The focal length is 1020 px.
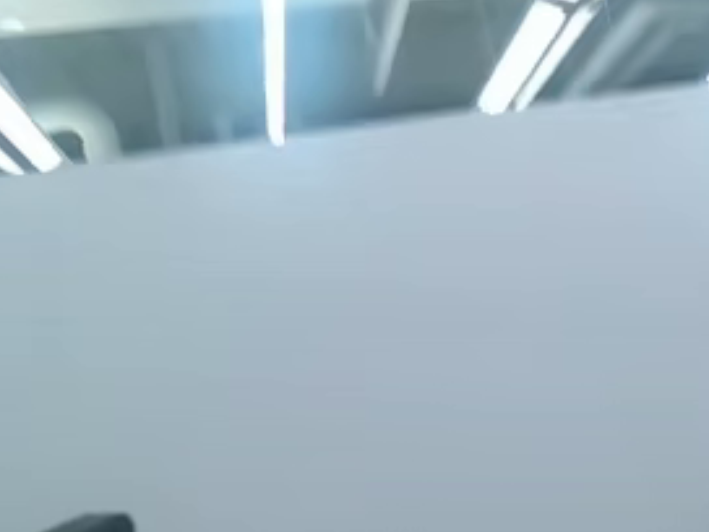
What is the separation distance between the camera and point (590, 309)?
45.6 centimetres

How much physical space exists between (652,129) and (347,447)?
20.4 centimetres

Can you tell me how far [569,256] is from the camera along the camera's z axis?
0.459 m

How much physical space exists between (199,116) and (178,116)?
0.065 metres

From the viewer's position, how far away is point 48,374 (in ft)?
1.505

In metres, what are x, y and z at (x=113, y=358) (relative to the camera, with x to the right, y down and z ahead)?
(-0.100, 0.040, 0.457)

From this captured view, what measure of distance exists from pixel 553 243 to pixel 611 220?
0.030 metres

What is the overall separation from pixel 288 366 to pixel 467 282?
0.285 ft

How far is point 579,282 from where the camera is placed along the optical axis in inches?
18.01

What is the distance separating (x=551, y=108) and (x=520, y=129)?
0.71 inches

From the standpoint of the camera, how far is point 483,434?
44.7 centimetres

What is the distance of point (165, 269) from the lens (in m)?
0.461

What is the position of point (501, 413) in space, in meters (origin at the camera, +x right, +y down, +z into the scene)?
(0.066, 0.066, 0.449)

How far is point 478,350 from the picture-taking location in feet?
1.484

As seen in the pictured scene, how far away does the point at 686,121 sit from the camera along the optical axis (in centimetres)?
46.9

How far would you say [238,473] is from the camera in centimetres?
44.5

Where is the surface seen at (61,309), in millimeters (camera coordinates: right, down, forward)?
(-122, 19, 462)

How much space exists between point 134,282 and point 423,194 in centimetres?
13.0
